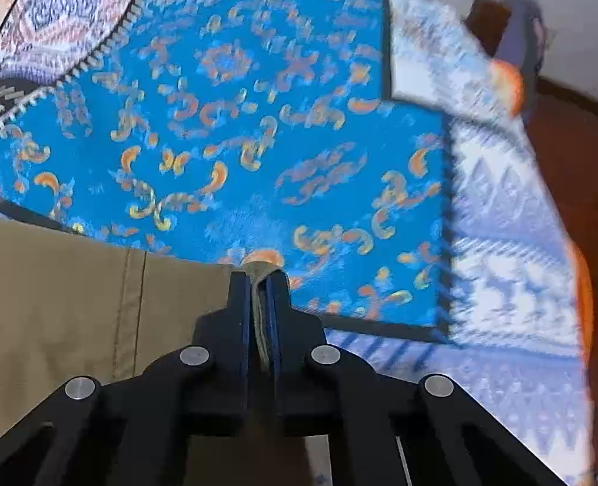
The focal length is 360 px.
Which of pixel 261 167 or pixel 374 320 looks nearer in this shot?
pixel 374 320

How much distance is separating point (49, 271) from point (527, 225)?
22.4cm

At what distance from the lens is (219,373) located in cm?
7.9

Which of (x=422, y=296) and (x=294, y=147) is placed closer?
(x=422, y=296)

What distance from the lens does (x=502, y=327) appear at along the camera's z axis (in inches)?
5.43

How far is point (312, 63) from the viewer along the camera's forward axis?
0.210 meters

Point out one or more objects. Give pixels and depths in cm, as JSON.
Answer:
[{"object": "patchwork blue patterned quilt", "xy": [239, 113], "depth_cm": 18.7}]

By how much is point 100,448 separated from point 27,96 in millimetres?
239

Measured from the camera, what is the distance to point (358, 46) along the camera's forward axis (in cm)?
21.9

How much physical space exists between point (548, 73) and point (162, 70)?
1.642 m

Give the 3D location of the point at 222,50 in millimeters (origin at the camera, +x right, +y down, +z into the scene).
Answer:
(-49, -128, 214)

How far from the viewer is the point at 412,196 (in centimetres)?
17.0

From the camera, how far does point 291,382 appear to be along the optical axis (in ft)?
0.256

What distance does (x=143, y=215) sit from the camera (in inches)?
5.95

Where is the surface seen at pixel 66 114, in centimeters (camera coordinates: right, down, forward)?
(-13.3, -7.2, 16.8)

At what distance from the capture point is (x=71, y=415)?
56mm

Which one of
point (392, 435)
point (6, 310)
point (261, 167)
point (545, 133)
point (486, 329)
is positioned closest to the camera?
point (392, 435)

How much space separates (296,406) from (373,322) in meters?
0.076
